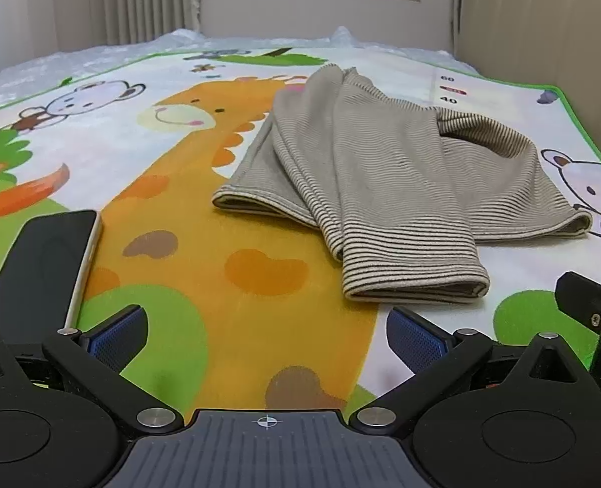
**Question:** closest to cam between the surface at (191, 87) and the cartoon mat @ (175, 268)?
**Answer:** cartoon mat @ (175, 268)

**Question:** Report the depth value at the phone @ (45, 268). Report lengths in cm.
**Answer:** 20.7

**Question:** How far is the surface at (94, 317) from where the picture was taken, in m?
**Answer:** 0.189

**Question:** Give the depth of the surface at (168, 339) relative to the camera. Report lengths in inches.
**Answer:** 7.2

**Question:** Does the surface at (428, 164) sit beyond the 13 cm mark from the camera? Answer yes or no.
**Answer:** Yes.

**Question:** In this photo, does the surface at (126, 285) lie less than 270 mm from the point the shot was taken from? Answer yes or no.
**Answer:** Yes.

